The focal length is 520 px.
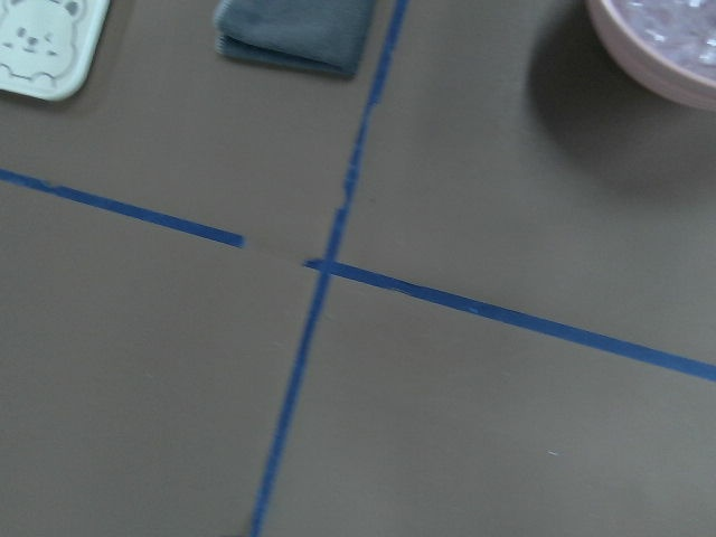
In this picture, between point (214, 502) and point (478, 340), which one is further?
point (214, 502)

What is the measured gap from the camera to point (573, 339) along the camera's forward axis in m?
0.355

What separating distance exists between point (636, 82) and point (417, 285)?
0.694 feet

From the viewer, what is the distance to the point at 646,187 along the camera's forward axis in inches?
13.98

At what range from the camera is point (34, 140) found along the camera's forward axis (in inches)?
18.85

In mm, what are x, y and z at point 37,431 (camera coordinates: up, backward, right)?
(-142, -444, -278)

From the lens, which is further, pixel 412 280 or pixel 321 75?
pixel 321 75

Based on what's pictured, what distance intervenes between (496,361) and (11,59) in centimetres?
52.2

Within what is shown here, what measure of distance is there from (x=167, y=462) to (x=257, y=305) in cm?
14.6

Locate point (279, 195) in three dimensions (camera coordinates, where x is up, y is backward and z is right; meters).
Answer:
(0.058, -0.419, -0.065)

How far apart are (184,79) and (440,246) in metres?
0.268

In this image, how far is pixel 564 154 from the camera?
14.61 inches

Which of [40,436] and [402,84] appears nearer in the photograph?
[402,84]

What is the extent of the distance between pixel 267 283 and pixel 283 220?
52 millimetres

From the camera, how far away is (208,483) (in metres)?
0.404

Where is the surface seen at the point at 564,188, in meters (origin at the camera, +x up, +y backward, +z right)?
(0.056, -0.367, 0.145)

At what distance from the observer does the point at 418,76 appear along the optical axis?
15.73 inches

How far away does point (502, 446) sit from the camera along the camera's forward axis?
358 millimetres

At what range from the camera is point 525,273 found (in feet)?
1.202

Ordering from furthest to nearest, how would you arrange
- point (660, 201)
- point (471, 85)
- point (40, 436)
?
point (40, 436) → point (471, 85) → point (660, 201)

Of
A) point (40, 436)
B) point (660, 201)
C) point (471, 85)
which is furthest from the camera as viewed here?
point (40, 436)

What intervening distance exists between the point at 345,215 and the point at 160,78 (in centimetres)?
21.2

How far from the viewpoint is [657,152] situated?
1.169ft
